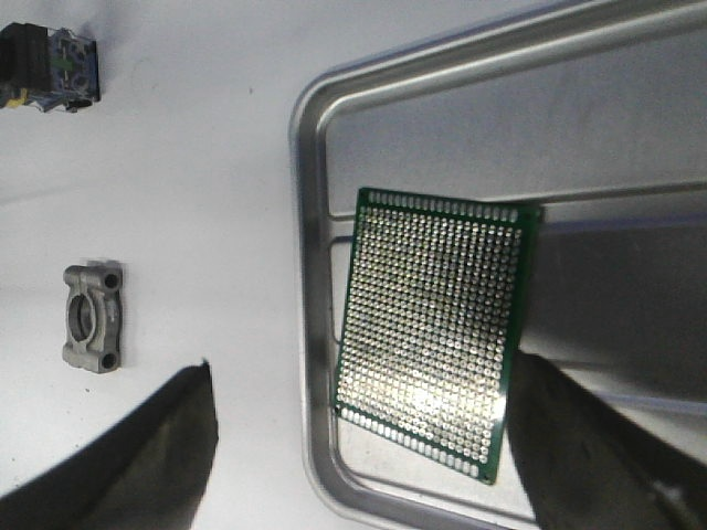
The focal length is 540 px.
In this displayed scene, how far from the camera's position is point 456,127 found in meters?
0.164

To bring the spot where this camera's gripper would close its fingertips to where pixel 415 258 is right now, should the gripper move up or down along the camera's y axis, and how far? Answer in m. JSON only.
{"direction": "up", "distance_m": 0.030}

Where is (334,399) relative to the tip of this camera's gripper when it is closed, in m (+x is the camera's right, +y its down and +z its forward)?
(-0.009, 0.020, 0.077)

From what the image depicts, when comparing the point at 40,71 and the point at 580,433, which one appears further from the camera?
the point at 40,71

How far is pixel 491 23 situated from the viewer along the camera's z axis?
0.499ft

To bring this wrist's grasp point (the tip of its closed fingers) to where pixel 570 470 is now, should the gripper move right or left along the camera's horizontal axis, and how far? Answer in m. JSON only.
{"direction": "right", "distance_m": 0.032}

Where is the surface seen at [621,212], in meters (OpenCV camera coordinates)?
(0.068, -0.010, 0.138)

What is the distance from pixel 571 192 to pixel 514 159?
1.9 centimetres

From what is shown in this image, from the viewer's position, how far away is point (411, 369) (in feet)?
0.571

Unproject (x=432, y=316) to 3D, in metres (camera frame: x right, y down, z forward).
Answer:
(0.026, 0.020, 0.169)

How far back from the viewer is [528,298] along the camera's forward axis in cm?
15.2

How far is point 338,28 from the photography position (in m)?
0.193

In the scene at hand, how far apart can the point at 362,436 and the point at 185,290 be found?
0.111 meters

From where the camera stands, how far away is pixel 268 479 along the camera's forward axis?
219 millimetres

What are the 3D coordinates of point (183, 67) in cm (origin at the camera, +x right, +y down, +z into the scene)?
(-7.4, -8.3, 24.5)

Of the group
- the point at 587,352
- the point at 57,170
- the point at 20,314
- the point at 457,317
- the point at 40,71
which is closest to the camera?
the point at 587,352

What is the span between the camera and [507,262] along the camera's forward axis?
0.506 feet

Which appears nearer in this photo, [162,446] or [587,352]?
[162,446]

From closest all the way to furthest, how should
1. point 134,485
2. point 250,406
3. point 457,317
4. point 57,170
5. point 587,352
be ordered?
point 134,485
point 587,352
point 457,317
point 250,406
point 57,170

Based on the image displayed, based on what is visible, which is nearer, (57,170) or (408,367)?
(408,367)

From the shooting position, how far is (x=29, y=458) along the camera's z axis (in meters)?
0.352

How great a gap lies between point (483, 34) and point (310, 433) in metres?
0.141

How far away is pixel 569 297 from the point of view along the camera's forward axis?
0.478ft

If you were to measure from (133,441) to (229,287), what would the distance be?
0.149 m

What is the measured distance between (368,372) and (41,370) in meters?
0.252

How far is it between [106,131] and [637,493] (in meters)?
0.287

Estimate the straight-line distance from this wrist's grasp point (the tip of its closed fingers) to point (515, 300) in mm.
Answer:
60
